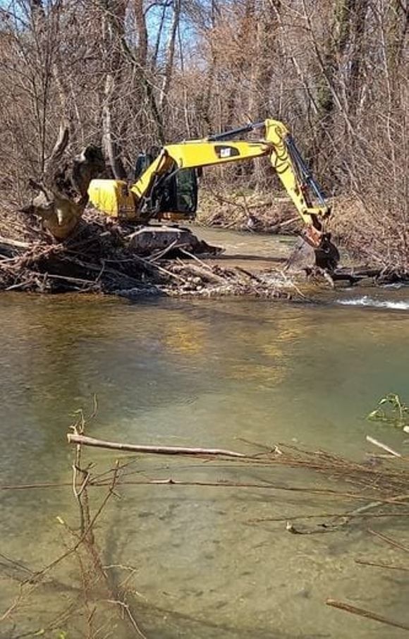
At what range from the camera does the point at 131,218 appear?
48.0 ft

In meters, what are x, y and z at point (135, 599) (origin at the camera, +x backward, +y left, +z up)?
(-3.39, 0.29, -1.19)

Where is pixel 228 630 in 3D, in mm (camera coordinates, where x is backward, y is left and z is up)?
(-3184, -97, -1244)

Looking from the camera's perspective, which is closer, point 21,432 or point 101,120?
point 21,432

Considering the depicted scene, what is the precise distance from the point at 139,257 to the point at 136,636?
32.1 feet

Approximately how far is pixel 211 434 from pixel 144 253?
8.23 m

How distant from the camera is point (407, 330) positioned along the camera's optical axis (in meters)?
9.28

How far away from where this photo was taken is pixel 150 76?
898 inches

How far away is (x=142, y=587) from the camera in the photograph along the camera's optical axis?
351 cm

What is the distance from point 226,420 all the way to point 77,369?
6.12ft

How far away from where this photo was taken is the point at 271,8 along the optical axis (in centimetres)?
2480

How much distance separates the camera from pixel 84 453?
201 inches

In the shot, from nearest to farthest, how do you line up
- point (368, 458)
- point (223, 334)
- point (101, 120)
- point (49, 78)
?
1. point (368, 458)
2. point (223, 334)
3. point (49, 78)
4. point (101, 120)

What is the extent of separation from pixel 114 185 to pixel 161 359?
7505 millimetres

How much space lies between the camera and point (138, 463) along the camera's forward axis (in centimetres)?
494

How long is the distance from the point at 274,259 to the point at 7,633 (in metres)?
12.8

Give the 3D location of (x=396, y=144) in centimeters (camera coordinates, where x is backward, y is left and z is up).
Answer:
(-1337, -322, 294)

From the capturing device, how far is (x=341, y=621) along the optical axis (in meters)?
3.29

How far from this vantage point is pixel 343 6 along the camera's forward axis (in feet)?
69.3

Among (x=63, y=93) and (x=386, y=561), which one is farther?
(x=63, y=93)

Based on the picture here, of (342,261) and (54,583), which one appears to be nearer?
(54,583)

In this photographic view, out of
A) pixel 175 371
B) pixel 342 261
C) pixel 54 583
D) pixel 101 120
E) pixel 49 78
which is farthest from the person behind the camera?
pixel 101 120

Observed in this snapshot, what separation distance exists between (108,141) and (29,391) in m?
15.7
